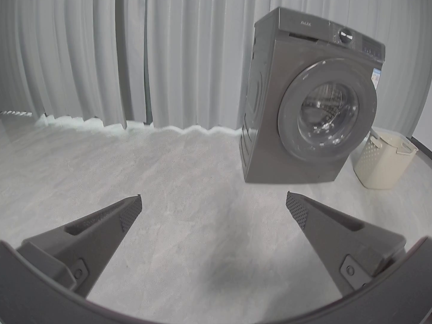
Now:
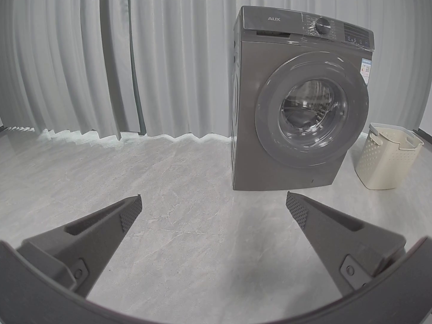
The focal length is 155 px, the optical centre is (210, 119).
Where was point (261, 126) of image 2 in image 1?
[283, 122]
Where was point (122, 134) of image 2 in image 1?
[128, 123]
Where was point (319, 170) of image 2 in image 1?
[325, 167]
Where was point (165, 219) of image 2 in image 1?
[181, 211]
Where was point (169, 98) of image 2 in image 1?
[181, 89]
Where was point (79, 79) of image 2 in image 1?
[86, 64]
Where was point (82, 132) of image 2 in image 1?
[84, 119]
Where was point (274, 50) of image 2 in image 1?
[302, 52]
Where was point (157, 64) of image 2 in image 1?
[171, 54]
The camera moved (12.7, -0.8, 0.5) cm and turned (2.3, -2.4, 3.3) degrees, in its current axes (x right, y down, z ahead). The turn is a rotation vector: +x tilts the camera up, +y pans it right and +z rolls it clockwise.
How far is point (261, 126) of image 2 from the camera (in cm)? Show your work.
Same point in image 1: (283, 122)
Lens distortion: too large to triangulate
Depth by eye ≈ 56.8 cm
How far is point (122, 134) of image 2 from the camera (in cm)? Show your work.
Same point in image 1: (128, 123)
Lens distortion: too large to triangulate
Depth by eye ≈ 136.4 cm
